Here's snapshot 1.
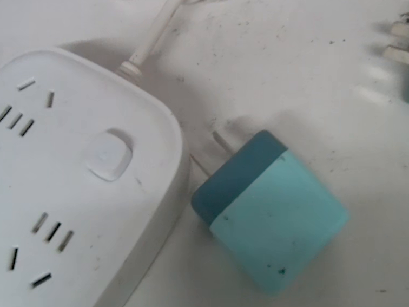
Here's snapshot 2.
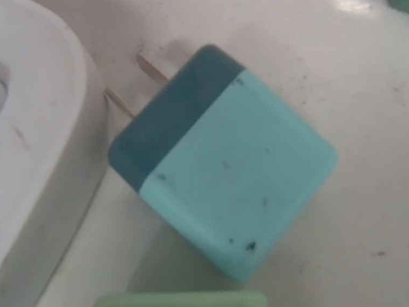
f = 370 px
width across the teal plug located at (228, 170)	4.4 cm.
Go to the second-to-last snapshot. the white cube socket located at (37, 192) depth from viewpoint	13.5 cm.
